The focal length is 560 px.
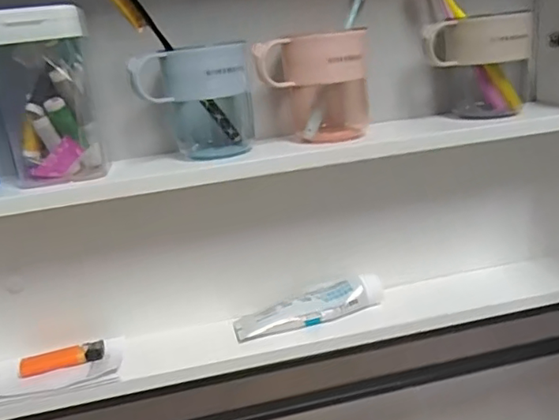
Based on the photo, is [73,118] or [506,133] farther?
[506,133]

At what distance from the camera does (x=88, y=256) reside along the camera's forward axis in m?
0.640

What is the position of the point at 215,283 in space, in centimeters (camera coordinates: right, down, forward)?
(-7.7, 9.0, 67.6)

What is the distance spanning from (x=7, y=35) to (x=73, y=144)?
101 mm

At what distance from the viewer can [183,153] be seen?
21.22 inches

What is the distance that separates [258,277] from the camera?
2.214 feet

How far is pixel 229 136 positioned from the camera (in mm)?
560

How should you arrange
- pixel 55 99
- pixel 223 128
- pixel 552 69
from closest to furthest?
pixel 55 99 < pixel 223 128 < pixel 552 69

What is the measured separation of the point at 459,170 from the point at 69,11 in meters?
0.444

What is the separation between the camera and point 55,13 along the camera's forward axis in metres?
0.453

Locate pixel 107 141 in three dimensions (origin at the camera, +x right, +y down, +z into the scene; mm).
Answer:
(-173, -69, 563)

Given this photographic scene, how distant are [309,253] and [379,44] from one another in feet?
0.813

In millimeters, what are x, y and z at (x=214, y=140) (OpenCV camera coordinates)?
(-66, -70, 561)

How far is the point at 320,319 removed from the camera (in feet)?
1.941

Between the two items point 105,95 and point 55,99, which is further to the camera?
point 105,95

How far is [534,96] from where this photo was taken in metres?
0.659

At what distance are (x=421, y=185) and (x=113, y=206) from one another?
1.177 ft

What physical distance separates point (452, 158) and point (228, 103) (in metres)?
0.268

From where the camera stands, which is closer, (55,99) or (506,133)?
(55,99)

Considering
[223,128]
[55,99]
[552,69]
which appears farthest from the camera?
[552,69]

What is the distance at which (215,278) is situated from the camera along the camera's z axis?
0.677m

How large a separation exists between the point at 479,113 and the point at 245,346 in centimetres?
35.0

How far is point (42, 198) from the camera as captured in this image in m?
0.499
